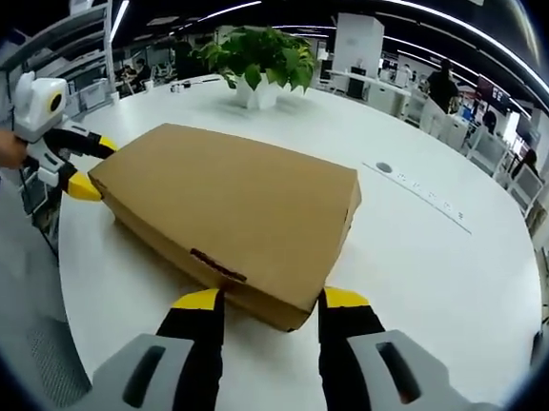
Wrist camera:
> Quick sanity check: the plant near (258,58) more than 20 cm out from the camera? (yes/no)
yes
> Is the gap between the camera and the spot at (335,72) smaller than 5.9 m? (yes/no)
yes
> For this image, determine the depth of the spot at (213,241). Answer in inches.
About 4.9 in.
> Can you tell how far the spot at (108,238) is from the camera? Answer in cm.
The camera is 21.3 cm from the spot at (108,238).
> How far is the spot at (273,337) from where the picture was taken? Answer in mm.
It's about 156 mm away.
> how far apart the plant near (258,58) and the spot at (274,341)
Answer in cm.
That's roughly 62.0 cm.
